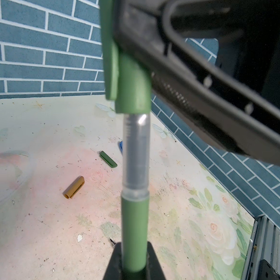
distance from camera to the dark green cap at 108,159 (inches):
17.5
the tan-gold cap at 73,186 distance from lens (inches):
13.5
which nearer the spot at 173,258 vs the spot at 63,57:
spot at 173,258
